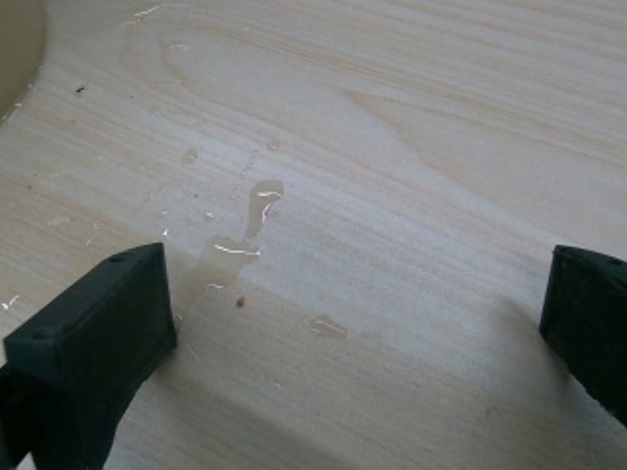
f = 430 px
How far away from the viewer does the spot at pixel (608, 94) sit (inches)? Just the number.
5.3
How far away from the viewer does the spot at pixel (236, 243) sit (inches)? Just the number.
4.4
How far away from the viewer does the spot at pixel (224, 375) sit (inches)? Just the number.
3.8
How far away from the viewer does the spot at pixel (67, 206) sit (inches)? Just the number.
4.6
How far away from the viewer does the spot at pixel (606, 138) sit (inches)? Just the number.
5.0
How far away from the viewer does the spot at pixel (365, 141) sit (inches)? Just the number.
5.0
How far back from the lens is the spot at pixel (590, 369) (inches)? Just the number.
3.0
